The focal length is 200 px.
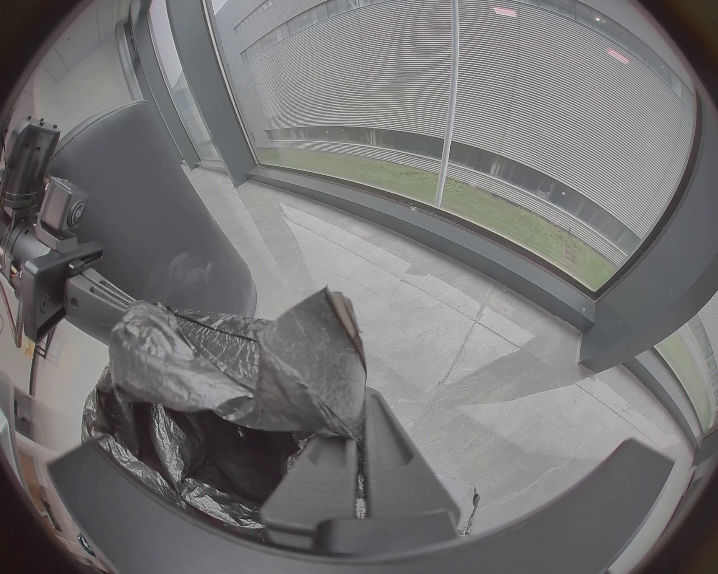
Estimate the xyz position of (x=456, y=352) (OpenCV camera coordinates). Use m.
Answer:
(0.177, 0.118, 0.326)

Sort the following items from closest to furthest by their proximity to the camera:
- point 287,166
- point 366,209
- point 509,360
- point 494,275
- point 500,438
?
point 500,438, point 509,360, point 494,275, point 366,209, point 287,166

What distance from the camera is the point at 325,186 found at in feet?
2.05

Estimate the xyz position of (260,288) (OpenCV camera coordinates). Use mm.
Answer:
(-243, 5, 456)

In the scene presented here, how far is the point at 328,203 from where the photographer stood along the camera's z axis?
618 mm

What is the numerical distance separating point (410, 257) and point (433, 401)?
1.026 feet

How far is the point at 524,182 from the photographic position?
0.951 feet

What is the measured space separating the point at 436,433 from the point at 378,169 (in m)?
0.62

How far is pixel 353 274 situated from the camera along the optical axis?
45.1 centimetres

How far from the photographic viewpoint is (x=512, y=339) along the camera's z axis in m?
0.32

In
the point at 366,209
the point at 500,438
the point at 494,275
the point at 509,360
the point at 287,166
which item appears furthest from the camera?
the point at 287,166

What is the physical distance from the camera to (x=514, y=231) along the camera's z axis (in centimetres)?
37.2

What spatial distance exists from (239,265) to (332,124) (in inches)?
18.83

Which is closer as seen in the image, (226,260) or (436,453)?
(436,453)

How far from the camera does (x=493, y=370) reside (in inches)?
11.67

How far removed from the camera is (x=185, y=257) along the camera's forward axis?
22.2 centimetres

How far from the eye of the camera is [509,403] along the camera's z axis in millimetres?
259

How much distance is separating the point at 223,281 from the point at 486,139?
1.843ft

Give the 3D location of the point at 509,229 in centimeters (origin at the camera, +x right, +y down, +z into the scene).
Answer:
(34.9, -13.2, 37.9)

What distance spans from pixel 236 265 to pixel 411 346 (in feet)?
1.23

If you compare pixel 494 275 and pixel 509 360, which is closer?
pixel 509 360

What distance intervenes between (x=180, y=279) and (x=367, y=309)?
328mm

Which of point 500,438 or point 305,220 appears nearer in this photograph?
point 500,438
